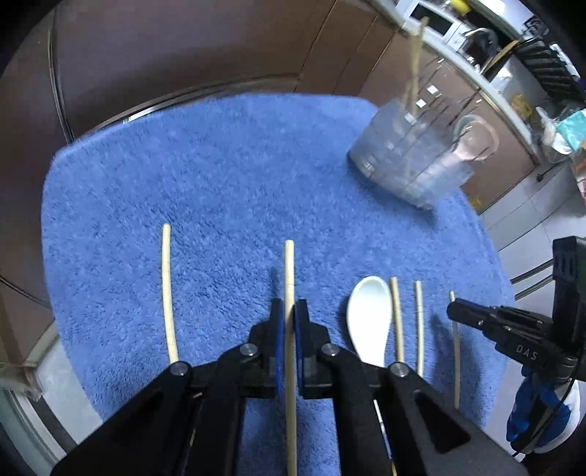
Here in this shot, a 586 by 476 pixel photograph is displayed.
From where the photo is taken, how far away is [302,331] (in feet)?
0.31

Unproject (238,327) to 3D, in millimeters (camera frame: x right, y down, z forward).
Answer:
(-30, 48, 123)

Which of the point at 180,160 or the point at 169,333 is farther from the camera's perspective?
the point at 180,160

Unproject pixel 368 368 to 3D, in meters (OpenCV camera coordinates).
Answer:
(0.029, 0.045, 0.070)

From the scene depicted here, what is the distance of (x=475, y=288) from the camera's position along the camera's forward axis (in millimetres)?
235

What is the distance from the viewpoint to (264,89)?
0.43 m

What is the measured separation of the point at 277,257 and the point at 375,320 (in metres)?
0.08

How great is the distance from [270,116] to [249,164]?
0.321ft

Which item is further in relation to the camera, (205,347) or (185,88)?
(185,88)

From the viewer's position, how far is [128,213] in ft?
0.41

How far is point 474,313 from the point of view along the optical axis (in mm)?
141

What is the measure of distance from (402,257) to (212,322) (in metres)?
0.18

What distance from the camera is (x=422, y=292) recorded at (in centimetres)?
19.0

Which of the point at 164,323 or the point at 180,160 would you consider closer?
the point at 164,323

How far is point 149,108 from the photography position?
0.797ft

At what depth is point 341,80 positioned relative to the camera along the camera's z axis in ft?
2.21

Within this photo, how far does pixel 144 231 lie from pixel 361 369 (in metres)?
0.14

